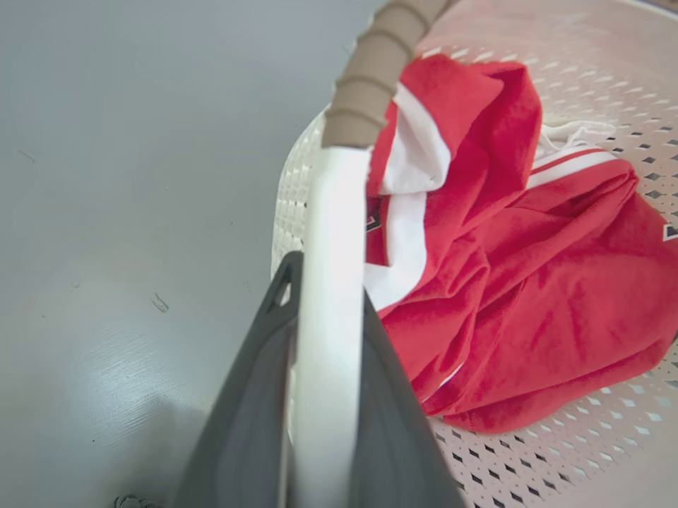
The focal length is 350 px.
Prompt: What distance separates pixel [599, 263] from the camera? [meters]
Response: 0.210 meters

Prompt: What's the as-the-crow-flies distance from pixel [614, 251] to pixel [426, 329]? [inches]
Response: 5.4 inches

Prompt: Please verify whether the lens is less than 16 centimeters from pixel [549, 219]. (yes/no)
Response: No

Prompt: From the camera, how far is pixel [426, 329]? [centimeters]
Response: 16.4 centimeters

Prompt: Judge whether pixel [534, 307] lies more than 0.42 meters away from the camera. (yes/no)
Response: No

